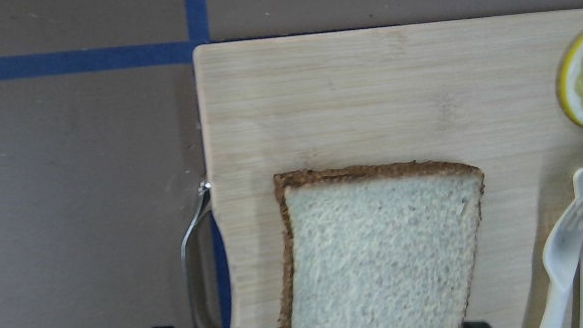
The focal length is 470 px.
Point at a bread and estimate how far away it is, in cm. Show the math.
Pixel: (381, 256)
Opposite edges: (284, 288), (470, 281)
Apparent size = √((470 - 284)² + (288 - 281)²) = 186 px
Actual size ≈ 10.2 cm
Distance from the camera = focal length · actual size / apparent size = 470 · 10.2 / 186 = 25.8 cm
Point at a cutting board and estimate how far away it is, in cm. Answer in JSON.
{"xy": [454, 90], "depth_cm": 24.2}
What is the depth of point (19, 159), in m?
0.216
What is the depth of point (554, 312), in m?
0.282
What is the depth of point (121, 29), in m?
0.212
